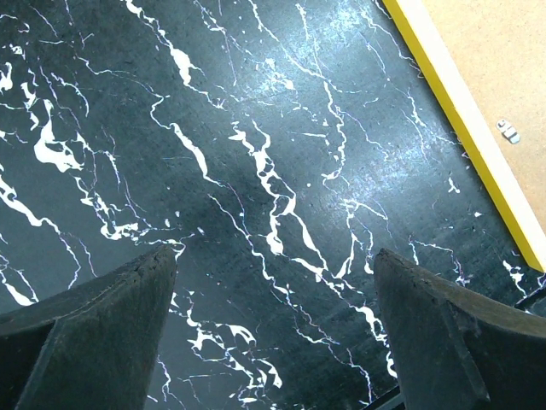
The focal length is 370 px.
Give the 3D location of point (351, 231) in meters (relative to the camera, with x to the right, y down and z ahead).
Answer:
(0.067, 0.023, 0.317)

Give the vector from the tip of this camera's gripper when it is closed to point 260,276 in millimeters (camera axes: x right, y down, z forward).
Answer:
(-11, 43, 173)

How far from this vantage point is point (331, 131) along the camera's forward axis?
301 mm

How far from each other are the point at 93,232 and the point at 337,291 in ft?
0.707

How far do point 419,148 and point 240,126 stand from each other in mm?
149

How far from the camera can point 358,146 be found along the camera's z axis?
304mm

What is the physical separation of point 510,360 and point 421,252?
0.910ft

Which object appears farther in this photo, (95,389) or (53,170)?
(53,170)

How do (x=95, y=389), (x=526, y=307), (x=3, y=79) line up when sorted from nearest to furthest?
(x=95, y=389) → (x=3, y=79) → (x=526, y=307)

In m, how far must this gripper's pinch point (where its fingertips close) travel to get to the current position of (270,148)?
0.166

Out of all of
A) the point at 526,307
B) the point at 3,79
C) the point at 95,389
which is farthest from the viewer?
the point at 526,307

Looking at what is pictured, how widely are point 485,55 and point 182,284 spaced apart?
0.309m

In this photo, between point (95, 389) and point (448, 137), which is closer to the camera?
point (95, 389)

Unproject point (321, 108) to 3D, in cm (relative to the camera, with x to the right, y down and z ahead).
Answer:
(3.9, -7.8, 29.7)

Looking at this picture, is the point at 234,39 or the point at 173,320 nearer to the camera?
the point at 234,39

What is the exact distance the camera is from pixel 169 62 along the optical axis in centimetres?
28.7

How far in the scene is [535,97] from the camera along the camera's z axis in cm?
29.1

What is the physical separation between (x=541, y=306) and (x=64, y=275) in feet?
1.424

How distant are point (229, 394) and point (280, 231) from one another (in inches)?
6.42

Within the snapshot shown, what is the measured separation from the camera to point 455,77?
0.912 feet

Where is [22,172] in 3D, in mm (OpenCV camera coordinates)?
(-202, -27, 299)

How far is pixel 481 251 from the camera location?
1.064ft

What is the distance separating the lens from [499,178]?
0.960ft

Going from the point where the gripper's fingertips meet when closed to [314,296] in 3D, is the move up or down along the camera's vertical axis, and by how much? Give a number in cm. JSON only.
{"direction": "down", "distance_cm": 6.2}

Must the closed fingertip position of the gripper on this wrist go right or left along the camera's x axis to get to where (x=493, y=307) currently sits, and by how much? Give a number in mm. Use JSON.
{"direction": "right", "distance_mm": 51}

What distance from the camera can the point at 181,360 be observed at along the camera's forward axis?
334 millimetres

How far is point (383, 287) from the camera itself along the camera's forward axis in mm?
135
